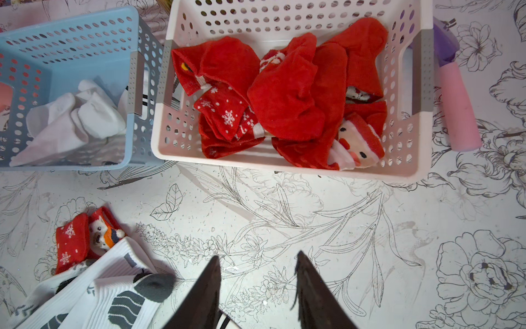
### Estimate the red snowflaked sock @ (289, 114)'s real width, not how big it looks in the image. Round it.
3 in

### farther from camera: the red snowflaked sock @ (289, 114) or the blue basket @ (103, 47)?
the blue basket

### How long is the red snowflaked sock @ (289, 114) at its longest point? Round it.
5 in

